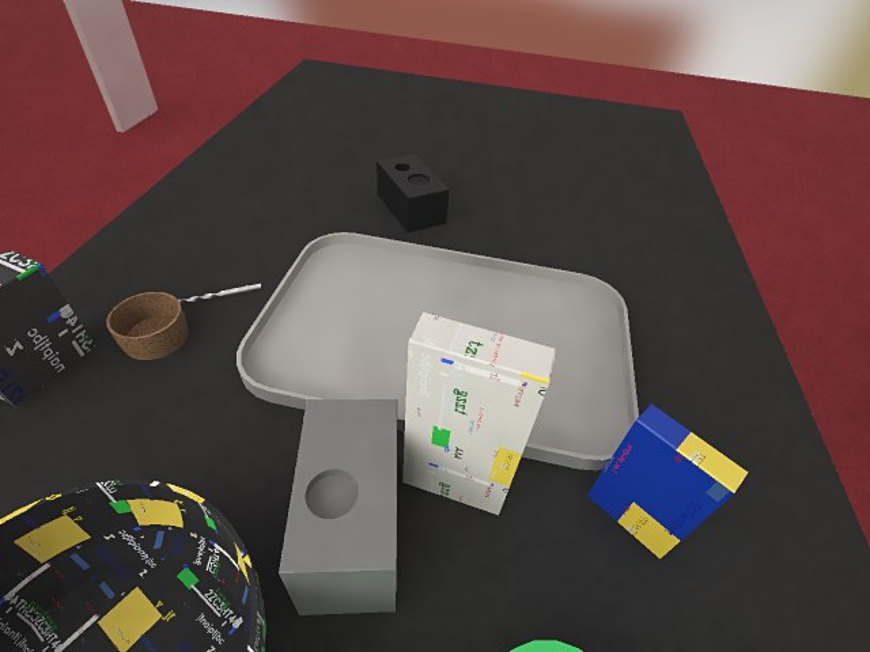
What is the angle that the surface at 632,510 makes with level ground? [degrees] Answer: 90 degrees.
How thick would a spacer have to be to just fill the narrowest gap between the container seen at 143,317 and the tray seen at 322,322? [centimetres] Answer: 4.7 cm.
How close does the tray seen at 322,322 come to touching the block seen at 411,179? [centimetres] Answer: 3.3 cm.
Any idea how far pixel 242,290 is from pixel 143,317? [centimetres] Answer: 7.5 cm.
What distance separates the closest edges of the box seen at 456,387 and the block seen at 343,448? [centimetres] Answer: 0.4 cm.
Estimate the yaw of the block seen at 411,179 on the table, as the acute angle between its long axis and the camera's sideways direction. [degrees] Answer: 63 degrees.
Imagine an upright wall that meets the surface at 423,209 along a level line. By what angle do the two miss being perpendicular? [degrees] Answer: 90 degrees.
